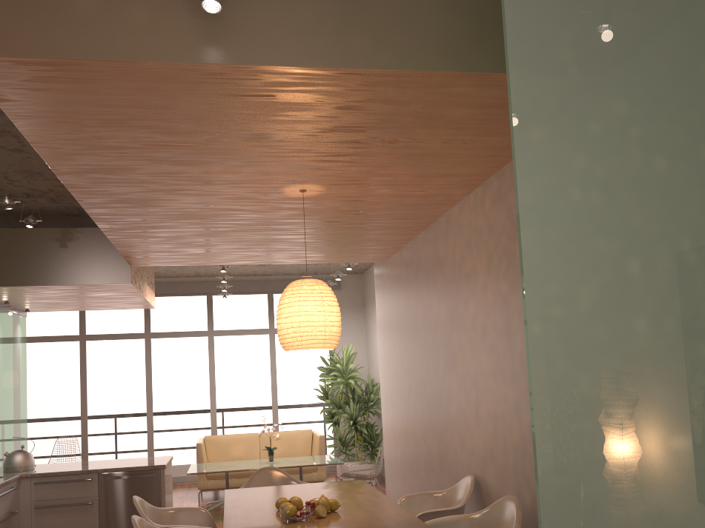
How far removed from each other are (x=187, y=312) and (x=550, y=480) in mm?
9925

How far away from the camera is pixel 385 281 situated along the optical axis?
22.8ft

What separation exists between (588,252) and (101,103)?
2.18 m

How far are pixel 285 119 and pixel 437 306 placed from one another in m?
2.54

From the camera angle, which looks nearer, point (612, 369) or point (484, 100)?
point (612, 369)

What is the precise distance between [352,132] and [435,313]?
2.32 meters

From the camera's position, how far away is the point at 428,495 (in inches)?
183

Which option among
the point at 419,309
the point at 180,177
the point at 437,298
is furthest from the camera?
the point at 419,309

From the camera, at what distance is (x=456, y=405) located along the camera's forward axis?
4.82 m

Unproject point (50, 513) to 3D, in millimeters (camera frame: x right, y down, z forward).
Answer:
(-2567, 2111, 5317)

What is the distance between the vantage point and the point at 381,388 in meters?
7.17

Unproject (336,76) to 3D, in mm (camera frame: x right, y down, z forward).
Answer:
(-67, -754, 2737)

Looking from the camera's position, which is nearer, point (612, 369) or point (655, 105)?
point (612, 369)

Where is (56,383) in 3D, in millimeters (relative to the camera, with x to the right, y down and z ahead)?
(-4737, 1903, 10243)

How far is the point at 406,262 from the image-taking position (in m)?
6.12

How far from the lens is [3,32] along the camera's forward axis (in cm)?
245

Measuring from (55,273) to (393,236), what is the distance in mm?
3334

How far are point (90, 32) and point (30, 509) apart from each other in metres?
4.40

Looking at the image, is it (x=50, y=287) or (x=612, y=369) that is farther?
(x=50, y=287)

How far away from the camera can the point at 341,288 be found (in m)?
11.4

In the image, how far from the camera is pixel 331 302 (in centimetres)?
403

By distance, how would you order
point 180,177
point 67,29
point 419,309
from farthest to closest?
1. point 419,309
2. point 180,177
3. point 67,29

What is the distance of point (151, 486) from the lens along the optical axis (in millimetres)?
5502
